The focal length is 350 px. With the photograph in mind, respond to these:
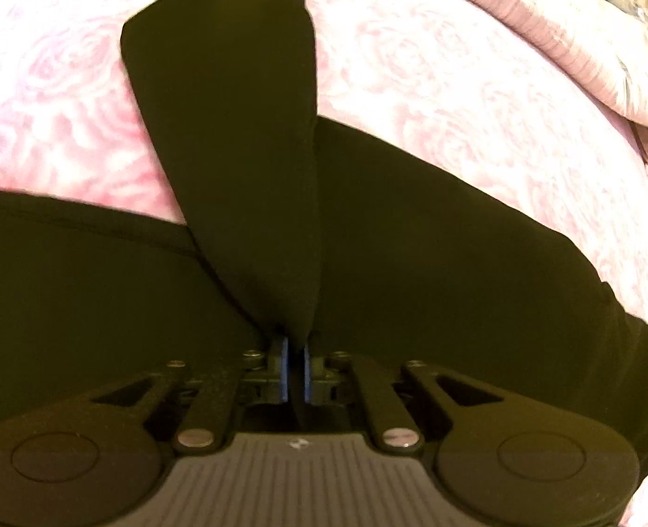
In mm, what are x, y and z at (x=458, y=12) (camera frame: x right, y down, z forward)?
(211, -372, 396)

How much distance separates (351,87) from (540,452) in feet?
0.918

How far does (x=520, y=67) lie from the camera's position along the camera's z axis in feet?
1.348

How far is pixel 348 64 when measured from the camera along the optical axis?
10.69 inches

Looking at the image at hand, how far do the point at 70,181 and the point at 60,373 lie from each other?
11.1 centimetres

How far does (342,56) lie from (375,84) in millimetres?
41

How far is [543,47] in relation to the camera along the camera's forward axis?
457 millimetres

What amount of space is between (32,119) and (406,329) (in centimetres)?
28.1

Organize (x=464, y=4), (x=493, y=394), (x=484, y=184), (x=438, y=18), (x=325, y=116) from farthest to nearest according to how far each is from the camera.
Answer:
(x=464, y=4)
(x=438, y=18)
(x=484, y=184)
(x=325, y=116)
(x=493, y=394)

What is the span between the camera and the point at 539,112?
38.5 cm

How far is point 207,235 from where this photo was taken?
16.4 centimetres

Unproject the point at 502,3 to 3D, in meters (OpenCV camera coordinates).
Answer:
(0.314, -0.433, 0.408)

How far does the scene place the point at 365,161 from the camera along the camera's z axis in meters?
0.218

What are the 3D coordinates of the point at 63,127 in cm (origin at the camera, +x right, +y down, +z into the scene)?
(-16.9, -8.9, 16.9)

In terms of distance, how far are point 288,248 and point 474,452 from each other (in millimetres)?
129

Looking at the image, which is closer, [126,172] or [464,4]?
[126,172]

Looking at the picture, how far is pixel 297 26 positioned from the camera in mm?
225

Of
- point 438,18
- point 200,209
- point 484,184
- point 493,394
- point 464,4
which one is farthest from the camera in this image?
point 464,4

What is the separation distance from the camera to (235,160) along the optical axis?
175 mm

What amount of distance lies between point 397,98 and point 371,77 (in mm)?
30

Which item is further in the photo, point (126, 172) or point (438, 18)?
point (438, 18)

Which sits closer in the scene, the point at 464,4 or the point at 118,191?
the point at 118,191

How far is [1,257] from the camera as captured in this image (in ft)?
0.408
